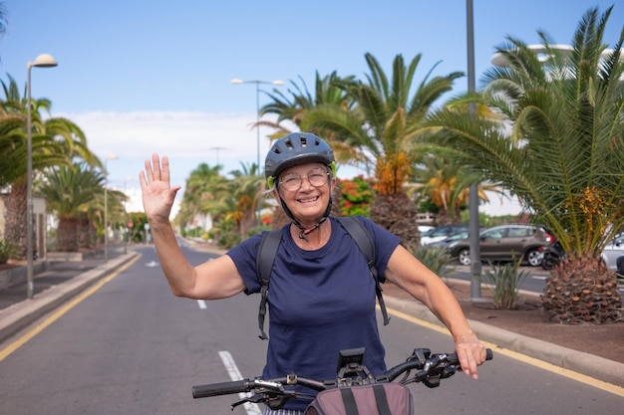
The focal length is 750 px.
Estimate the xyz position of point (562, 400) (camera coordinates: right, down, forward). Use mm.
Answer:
(2297, 1772, 6914)

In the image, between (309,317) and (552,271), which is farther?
(552,271)

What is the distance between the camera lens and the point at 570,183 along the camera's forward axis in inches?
469

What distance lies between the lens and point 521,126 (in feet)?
40.4

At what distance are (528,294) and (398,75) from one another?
7788 millimetres

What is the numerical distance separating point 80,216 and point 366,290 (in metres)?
49.9

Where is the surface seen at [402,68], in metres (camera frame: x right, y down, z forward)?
(2.58, -3.99, 21.56)

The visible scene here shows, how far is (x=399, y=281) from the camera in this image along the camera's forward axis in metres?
3.31

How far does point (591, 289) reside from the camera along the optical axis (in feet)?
37.1

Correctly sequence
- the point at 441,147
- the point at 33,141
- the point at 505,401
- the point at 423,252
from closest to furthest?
the point at 505,401 → the point at 441,147 → the point at 423,252 → the point at 33,141

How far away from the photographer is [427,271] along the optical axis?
10.6 feet

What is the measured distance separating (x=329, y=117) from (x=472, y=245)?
722 centimetres

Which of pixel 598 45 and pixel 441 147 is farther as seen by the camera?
pixel 441 147

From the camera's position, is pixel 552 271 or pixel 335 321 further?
pixel 552 271

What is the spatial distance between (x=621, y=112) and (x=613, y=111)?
4.7 inches

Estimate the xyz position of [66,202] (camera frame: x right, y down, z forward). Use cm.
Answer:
(-1407, -29, 4322)

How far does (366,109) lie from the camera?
2141 centimetres

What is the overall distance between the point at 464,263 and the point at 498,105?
19.0m

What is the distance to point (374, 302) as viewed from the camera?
3.17 metres

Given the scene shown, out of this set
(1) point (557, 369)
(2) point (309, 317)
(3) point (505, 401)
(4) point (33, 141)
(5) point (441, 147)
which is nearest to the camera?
(2) point (309, 317)

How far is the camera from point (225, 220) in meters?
73.9

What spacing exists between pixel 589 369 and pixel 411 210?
13.6 metres

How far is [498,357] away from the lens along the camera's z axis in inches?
363
